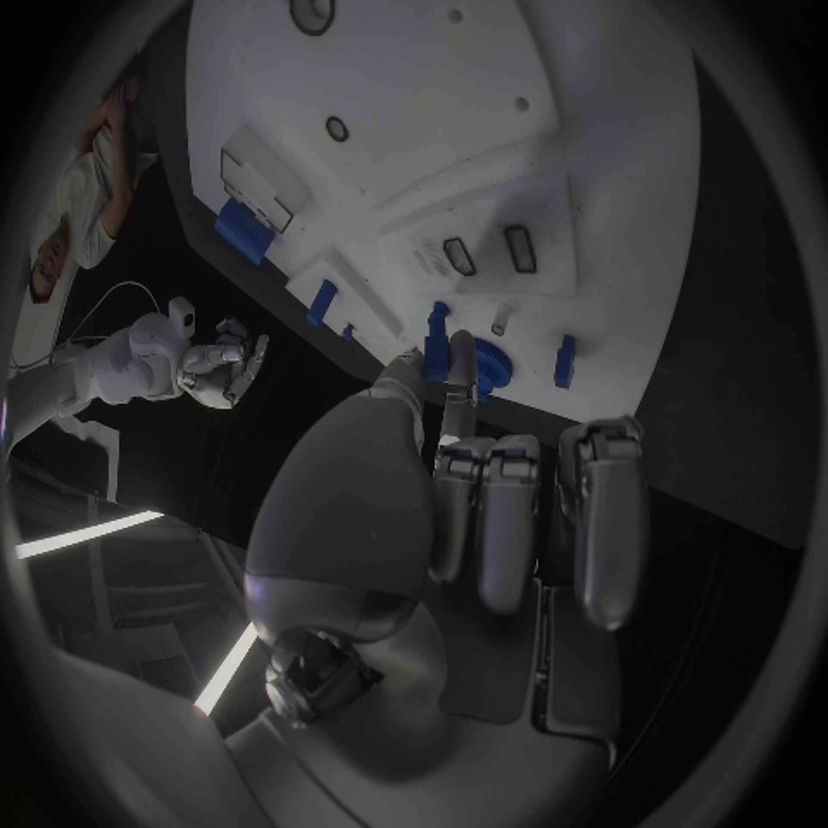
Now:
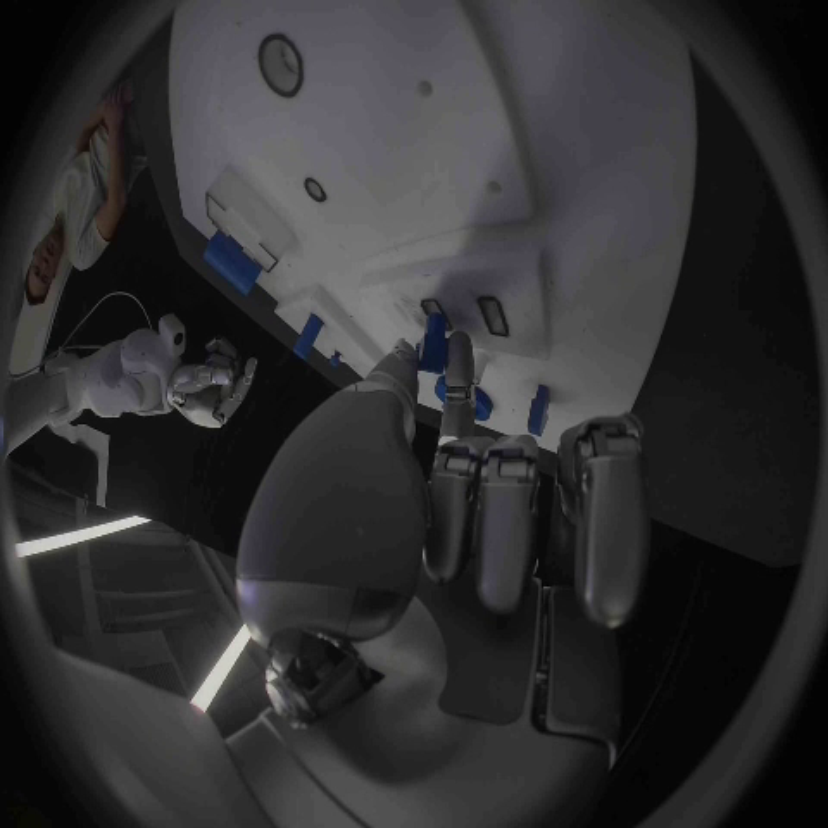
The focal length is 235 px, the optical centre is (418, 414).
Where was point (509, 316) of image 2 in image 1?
[537, 247]
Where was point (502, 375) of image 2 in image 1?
[526, 328]
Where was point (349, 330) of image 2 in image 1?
[363, 295]
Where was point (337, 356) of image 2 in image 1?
[349, 329]
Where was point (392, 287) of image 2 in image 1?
[413, 230]
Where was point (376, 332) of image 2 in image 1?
[393, 295]
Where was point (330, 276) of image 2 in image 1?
[345, 235]
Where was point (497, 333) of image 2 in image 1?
[524, 270]
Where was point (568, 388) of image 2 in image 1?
[593, 339]
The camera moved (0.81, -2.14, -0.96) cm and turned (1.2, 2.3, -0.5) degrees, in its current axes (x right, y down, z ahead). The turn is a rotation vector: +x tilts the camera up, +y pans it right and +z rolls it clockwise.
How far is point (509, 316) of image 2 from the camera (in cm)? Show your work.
In image 1: (537, 247)
Lens distortion: too large to triangulate
Depth by eye ≈ 10.1 cm
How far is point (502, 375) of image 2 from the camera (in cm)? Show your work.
In image 1: (526, 328)
Lens distortion: too large to triangulate
Depth by eye ≈ 16.4 cm
